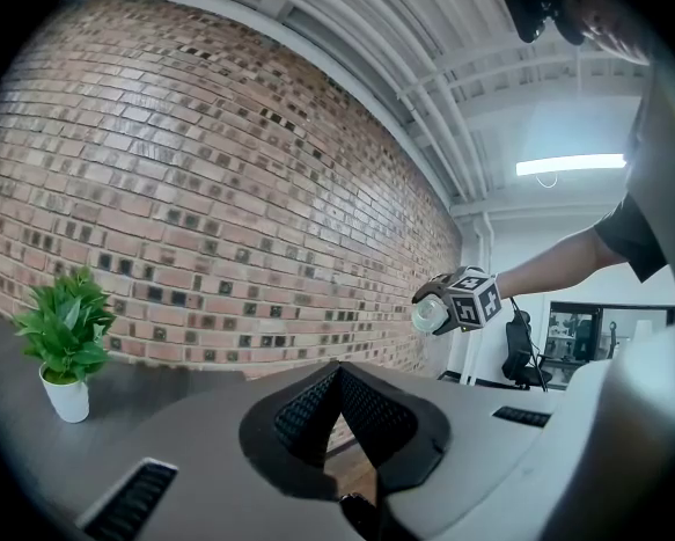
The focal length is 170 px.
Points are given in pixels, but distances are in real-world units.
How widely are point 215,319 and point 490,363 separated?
10.590ft

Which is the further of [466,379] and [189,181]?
[466,379]

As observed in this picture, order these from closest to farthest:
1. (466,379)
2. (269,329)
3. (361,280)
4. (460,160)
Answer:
(269,329)
(361,280)
(460,160)
(466,379)

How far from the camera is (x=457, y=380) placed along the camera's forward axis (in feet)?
7.335

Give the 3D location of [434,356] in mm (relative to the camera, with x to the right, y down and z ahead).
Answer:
(1195, 1066, 1857)

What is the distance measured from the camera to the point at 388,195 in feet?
3.594

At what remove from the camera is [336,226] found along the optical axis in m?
0.815

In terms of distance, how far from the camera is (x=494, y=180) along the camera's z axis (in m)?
1.725

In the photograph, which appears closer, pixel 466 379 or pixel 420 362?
pixel 420 362

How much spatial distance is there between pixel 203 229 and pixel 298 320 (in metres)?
0.481

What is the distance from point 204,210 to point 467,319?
29.11 inches

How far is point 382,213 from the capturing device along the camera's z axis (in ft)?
3.446

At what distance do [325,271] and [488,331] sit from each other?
2739mm

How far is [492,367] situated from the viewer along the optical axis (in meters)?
1.846

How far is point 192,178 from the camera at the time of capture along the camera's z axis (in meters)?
0.429

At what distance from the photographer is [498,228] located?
78.87 inches

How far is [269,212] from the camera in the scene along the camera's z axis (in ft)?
1.993

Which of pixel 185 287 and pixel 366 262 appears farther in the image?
pixel 366 262

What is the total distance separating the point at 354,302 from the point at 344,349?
0.252 m

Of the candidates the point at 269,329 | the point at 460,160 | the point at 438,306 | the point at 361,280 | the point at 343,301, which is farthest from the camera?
the point at 460,160

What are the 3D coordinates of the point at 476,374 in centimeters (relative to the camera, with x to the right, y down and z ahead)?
(208.3, 158.6, 196.6)

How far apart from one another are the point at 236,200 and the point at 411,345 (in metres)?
1.590

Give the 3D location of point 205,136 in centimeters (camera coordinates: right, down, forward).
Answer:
(-46.0, -46.3, 42.8)
